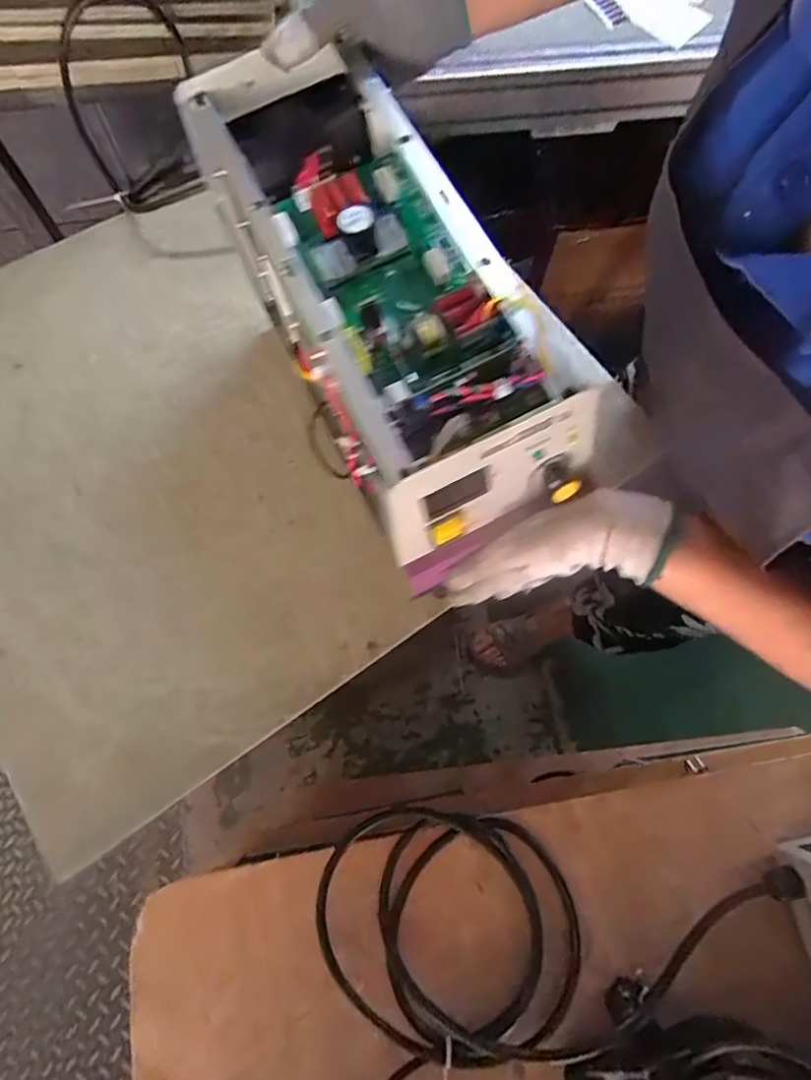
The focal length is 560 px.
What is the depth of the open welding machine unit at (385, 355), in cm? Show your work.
Edge pixels: (249, 52), (508, 527)
True span ~ 37.5 cm
Span in pixels = sqrt((508 - 249)**2 + (527 - 52)**2) = 541 px
Depth = focal length * true span / span in pixels = 560 * 37.5 / 541 = 38.8 cm
